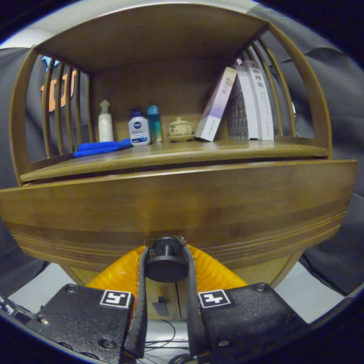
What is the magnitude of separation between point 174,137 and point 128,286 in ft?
1.387

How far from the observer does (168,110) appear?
1.591ft

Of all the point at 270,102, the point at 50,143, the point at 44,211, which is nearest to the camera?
the point at 44,211

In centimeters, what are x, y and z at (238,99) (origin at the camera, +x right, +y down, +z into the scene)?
(15.4, -25.0, 35.9)

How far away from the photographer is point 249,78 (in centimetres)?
30.5

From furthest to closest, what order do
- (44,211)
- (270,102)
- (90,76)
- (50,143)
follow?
1. (90,76)
2. (270,102)
3. (50,143)
4. (44,211)

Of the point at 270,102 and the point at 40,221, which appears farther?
the point at 270,102

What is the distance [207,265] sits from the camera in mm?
106

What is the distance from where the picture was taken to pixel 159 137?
1.597 ft

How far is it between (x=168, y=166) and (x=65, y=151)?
1.095ft

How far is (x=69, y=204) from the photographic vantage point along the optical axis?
14.2 cm

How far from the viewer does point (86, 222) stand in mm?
149

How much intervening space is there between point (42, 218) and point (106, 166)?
0.125 meters

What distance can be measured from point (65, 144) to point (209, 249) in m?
0.445

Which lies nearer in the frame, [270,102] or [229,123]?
[270,102]

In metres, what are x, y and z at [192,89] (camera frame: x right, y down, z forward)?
(0.043, -0.354, 0.461)

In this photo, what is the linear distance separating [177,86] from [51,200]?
1.708 feet

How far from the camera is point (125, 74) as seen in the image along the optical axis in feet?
1.391

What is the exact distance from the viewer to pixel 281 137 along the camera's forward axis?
31.9 cm

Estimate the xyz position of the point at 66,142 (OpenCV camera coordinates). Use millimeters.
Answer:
(-318, -130, 356)

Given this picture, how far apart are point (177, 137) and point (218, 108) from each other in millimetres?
153

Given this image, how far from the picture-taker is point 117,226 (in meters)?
0.150

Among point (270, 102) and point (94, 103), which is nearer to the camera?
point (270, 102)
